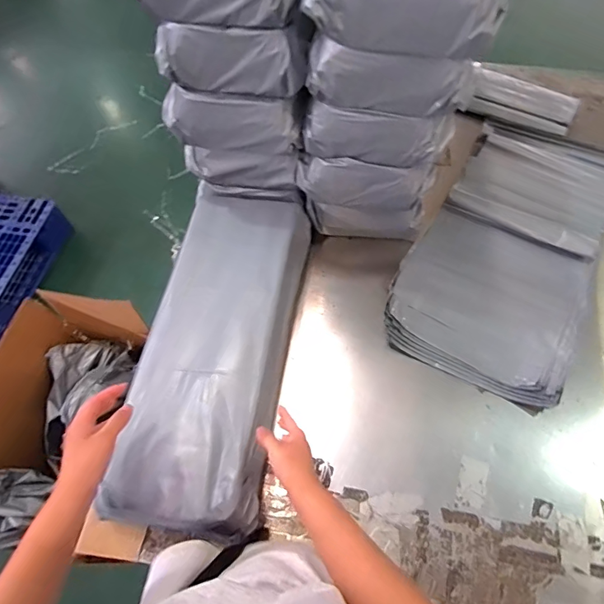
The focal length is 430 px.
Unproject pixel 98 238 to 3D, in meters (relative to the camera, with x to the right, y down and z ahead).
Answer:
(-0.918, -0.285, 2.028)

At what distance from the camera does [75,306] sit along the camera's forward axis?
0.871 m

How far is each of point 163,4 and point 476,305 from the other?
742 mm

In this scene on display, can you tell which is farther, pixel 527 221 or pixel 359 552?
pixel 527 221

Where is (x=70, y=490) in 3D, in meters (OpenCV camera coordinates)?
(-0.251, 0.206, 0.484)

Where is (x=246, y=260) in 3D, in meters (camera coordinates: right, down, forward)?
(-0.102, -0.078, 0.822)

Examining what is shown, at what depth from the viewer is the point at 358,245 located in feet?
3.391

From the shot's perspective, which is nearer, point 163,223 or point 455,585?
point 455,585

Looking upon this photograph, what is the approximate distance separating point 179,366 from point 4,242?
1574mm

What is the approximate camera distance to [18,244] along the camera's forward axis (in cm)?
185.2

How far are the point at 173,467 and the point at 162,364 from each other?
16.3 centimetres

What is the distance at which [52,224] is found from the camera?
6.394 ft

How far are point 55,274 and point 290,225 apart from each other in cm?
149.7

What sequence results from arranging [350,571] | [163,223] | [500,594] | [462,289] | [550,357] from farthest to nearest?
[163,223], [462,289], [550,357], [500,594], [350,571]

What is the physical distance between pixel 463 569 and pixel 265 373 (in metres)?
0.437

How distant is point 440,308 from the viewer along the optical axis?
0.869 m

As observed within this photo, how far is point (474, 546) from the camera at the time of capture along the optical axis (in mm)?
663

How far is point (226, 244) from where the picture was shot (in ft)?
2.752

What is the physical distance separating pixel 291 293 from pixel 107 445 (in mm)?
440

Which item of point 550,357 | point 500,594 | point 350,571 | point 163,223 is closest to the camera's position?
point 350,571

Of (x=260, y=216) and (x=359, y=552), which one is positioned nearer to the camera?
(x=359, y=552)

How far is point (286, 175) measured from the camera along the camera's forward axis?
0.878m

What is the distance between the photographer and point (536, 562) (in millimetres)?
644
